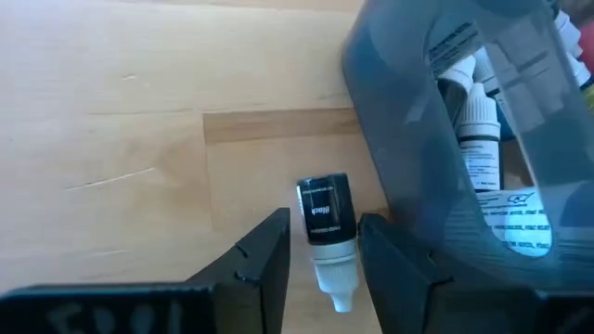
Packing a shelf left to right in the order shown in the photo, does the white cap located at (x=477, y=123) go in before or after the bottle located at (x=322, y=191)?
after

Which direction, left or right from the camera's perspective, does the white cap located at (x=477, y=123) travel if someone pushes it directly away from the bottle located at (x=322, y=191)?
right

